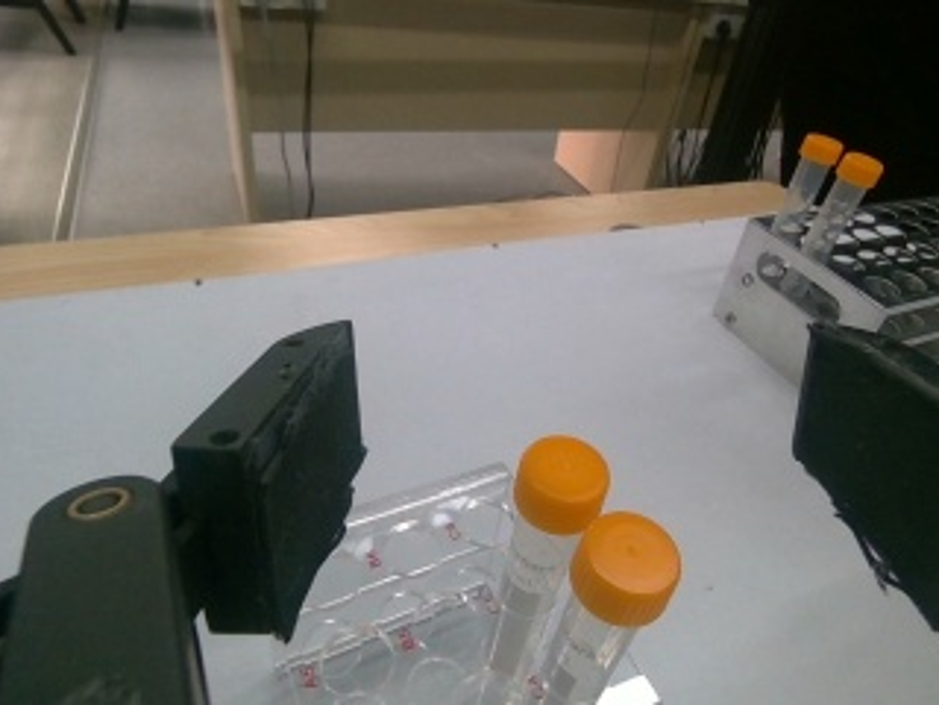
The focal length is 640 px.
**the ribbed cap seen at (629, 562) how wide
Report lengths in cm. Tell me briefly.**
2.0 centimeters or so.

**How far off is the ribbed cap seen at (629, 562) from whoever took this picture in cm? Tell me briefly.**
The ribbed cap seen at (629, 562) sits about 12.5 centimeters away.

